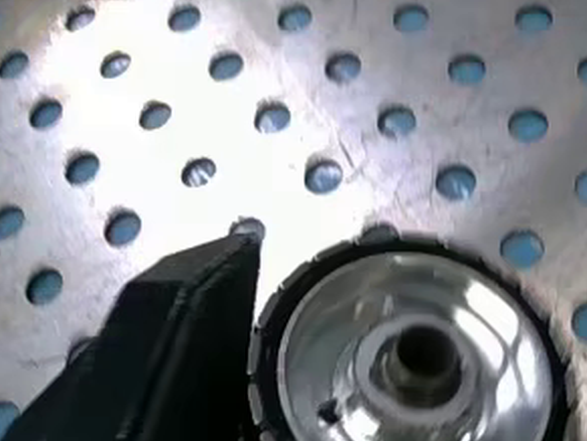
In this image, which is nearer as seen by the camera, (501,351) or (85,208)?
(501,351)

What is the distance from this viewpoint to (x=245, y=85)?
5.93 inches

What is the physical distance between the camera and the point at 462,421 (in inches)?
3.67

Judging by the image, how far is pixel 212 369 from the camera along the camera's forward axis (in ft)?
0.273

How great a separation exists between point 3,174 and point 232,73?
4.5 cm

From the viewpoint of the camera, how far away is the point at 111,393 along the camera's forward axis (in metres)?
0.069

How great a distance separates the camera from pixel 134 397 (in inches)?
2.72

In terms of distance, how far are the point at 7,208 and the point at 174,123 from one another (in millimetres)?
33

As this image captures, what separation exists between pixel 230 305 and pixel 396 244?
2.6cm

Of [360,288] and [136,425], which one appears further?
[360,288]

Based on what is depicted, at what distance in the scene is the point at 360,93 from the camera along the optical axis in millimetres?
145

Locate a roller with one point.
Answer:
[406,409]

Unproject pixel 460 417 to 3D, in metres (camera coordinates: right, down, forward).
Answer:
(0.020, 0.023, 0.093)

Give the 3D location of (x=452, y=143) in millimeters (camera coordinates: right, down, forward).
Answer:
(28, -13, 136)

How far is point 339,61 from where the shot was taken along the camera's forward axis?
0.149 m

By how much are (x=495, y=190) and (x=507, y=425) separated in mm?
49

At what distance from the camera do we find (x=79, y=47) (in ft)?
0.534

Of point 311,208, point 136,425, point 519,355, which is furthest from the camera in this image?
point 311,208
